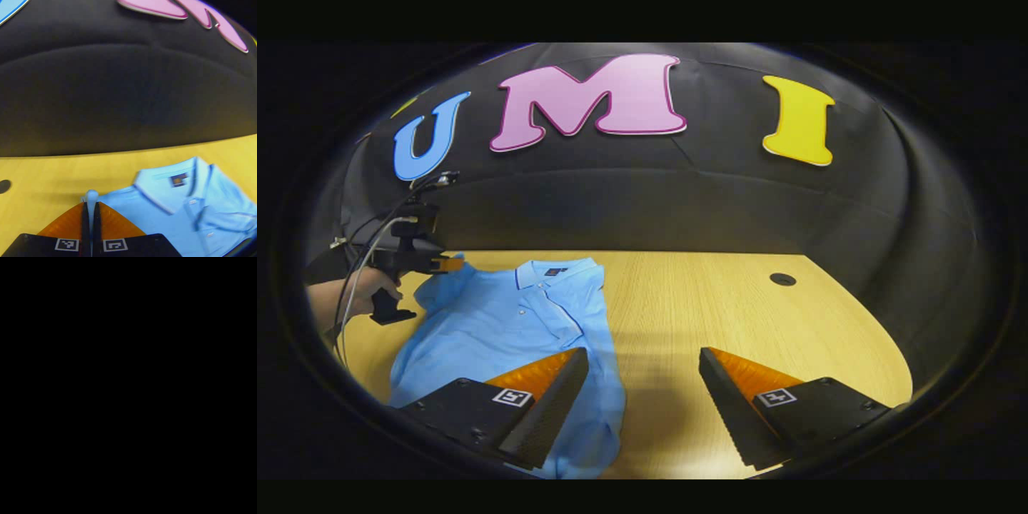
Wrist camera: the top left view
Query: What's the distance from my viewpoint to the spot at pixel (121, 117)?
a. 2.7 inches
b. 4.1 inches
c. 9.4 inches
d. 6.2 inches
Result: c.
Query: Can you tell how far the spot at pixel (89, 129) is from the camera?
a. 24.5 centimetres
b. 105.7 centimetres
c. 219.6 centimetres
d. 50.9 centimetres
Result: a.
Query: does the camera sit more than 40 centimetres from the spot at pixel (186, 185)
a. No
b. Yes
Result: a.
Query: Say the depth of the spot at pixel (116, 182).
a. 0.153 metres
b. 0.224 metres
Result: b.
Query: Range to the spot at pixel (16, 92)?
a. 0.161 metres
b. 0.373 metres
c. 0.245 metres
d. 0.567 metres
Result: a.
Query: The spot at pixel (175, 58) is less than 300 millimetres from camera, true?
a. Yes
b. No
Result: a.
